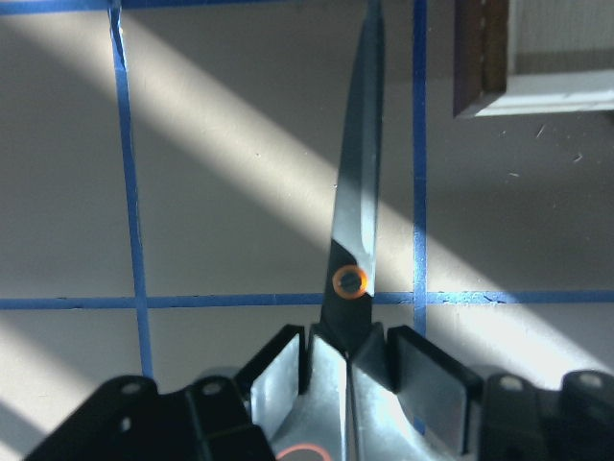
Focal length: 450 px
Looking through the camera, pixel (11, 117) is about 36.5 cm away.
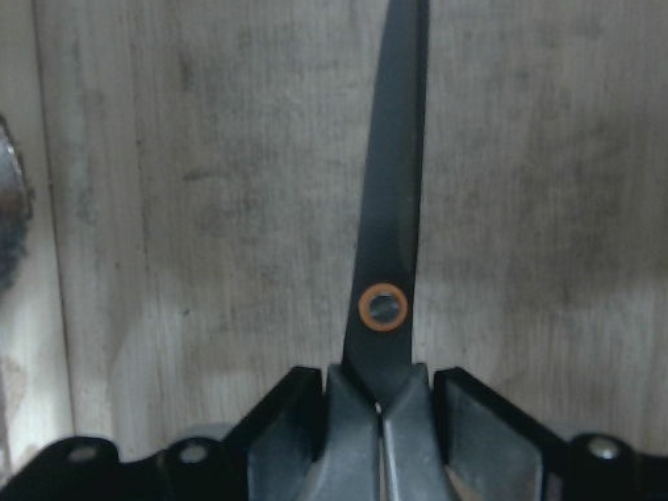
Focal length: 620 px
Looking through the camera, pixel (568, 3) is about 17.4 cm away.
